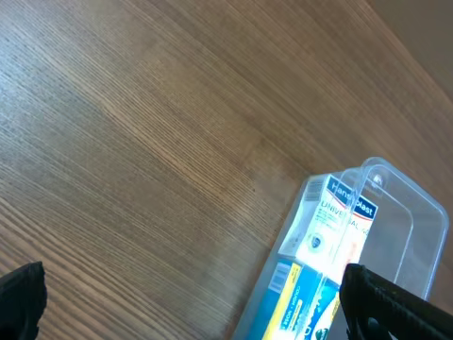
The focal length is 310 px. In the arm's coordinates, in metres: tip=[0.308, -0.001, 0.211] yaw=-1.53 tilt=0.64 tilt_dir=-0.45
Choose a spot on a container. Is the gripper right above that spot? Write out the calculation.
Container: at (367, 220)
Where the gripper would land: (118, 225)
Offset right in the picture ≈ 0.278 m
Offset up in the picture ≈ 0.004 m
Picture right, in the arm's axes = (cos(yaw), sin(yaw)) = (cos(-1.53), sin(-1.53)) = (0.041, -0.999)
Picture up, in the arm's axes = (-sin(yaw), cos(yaw)) = (0.999, 0.041)
Move = offset right · picture right + offset up · picture up = 0.278 · (0.041, -0.999) + 0.004 · (0.999, 0.041) = (0.015, -0.278) m
Target = tip + move = (0.308, -0.001) + (0.015, -0.278) = (0.323, -0.279) m
Length of the move = √(0.015² + (-0.278)²) = 0.278 m
Lined up (within 0.02 m)? 0.278 ≥ 0.02, so no
